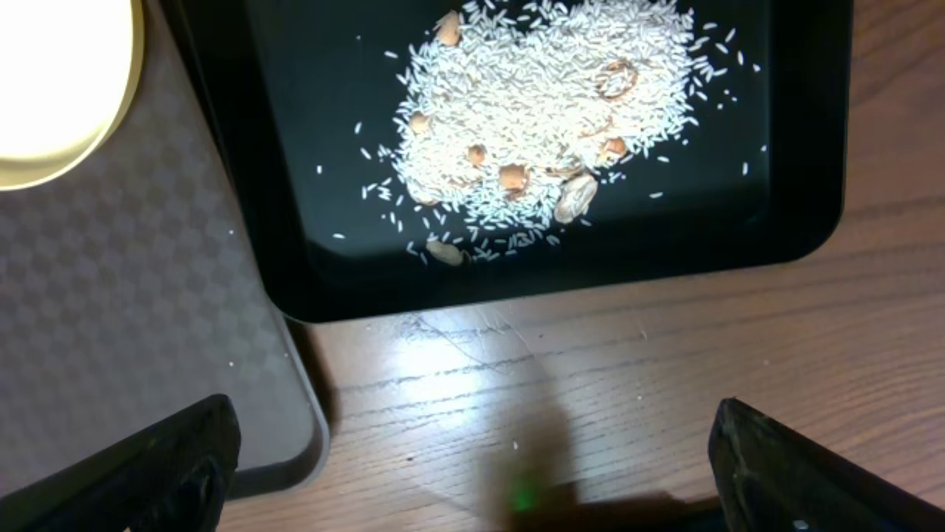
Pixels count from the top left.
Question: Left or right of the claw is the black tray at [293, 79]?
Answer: left

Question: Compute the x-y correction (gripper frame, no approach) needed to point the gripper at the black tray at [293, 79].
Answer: left: 9.1 centimeters, up: 5.6 centimeters

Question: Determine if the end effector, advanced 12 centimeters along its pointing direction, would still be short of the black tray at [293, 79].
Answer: yes

